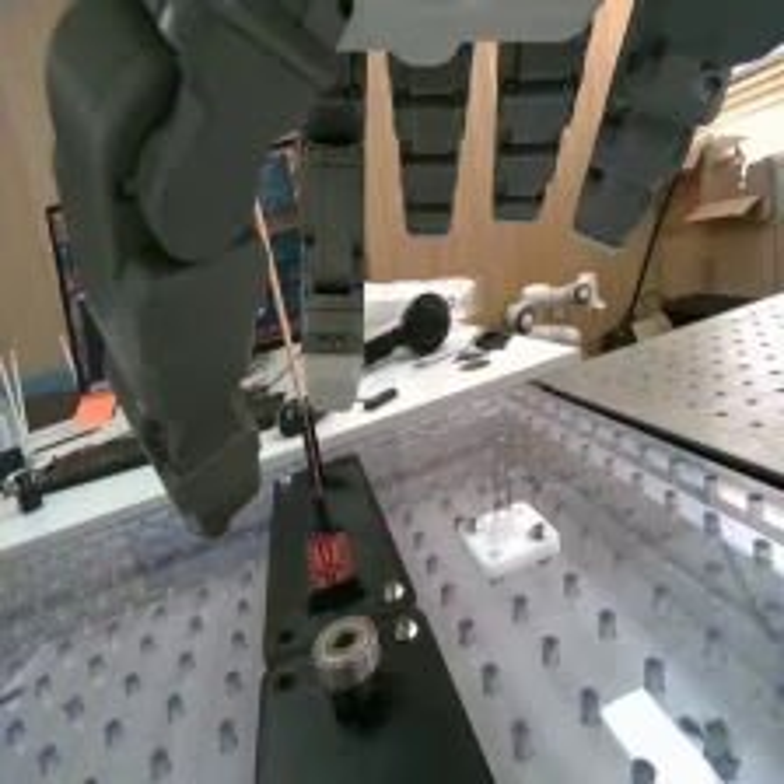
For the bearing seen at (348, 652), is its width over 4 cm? No
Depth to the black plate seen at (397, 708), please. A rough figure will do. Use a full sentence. The camera is separated from the black plate seen at (397, 708) by 16 cm.
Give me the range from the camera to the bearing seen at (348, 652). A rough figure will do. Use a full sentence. The distance from the camera to the bearing seen at (348, 652) is 16 cm.
